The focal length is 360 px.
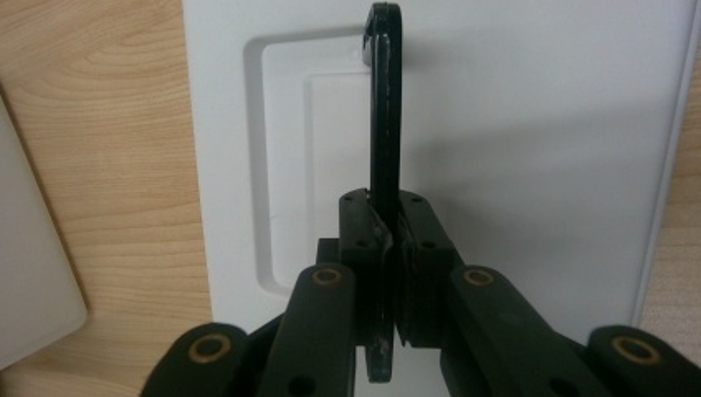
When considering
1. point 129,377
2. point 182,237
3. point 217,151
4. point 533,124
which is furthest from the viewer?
point 129,377

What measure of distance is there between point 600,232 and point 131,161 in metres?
0.26

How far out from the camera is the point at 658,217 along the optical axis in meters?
0.12

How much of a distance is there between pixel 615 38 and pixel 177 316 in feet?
0.90

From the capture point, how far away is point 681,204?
4.77 inches

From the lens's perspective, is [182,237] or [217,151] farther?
[182,237]

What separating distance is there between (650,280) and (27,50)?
0.38 metres

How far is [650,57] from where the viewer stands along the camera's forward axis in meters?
0.11

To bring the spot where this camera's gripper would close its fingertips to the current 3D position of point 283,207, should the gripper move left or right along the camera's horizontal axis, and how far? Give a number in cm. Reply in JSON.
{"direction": "left", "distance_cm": 3.8}

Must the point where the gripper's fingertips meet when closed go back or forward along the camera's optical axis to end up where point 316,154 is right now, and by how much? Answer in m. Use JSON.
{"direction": "forward", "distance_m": 0.035}

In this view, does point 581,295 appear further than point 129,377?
No

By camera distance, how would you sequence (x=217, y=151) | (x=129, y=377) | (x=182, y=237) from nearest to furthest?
(x=217, y=151), (x=182, y=237), (x=129, y=377)

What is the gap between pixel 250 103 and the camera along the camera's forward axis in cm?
15.1

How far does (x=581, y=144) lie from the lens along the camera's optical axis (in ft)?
0.40

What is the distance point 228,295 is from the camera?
17.9 centimetres

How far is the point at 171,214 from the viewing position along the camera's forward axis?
22.5 centimetres

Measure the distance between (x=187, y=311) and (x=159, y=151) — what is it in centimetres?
10.7

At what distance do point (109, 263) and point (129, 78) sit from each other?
13.8 cm

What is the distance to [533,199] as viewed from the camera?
0.13 meters

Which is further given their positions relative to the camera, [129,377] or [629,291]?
[129,377]

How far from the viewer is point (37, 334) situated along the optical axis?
0.25 m

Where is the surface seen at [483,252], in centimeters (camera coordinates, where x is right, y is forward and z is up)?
(5.4, 14.5, -2.2)

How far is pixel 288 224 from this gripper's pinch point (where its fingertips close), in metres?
0.06

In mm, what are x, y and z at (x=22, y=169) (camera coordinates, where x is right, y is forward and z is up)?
(-243, 265, 21)

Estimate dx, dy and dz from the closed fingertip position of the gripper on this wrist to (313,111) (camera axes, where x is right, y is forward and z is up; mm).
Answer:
(-23, 32, 41)

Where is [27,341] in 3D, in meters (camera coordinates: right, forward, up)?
(-0.221, 0.245, -0.099)

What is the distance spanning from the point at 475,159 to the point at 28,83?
31.0 cm
